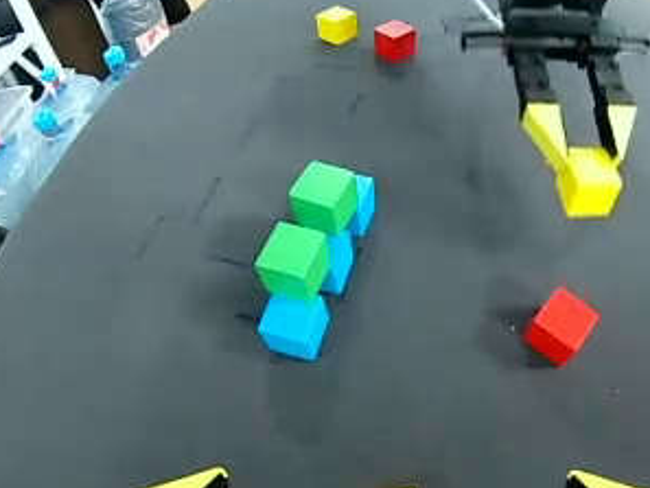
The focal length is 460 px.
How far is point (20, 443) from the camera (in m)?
0.246
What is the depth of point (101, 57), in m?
1.442
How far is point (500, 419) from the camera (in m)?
0.260
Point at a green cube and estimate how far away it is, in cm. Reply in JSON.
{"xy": [294, 261], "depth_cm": 23.7}
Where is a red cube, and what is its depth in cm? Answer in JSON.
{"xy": [565, 320], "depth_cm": 25.5}
